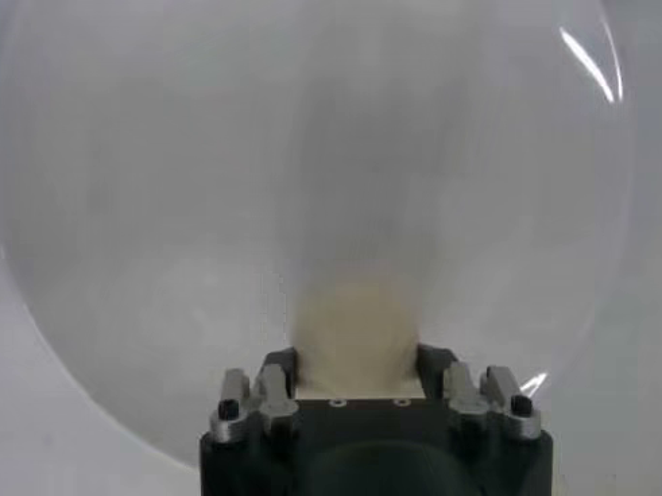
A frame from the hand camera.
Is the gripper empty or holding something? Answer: The gripper is holding something between its fingers.
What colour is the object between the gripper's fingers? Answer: It is beige.
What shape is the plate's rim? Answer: The plate's rim is round.
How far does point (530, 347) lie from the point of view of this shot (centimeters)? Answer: ~26.4 cm
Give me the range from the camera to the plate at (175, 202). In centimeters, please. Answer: ~21.8 cm
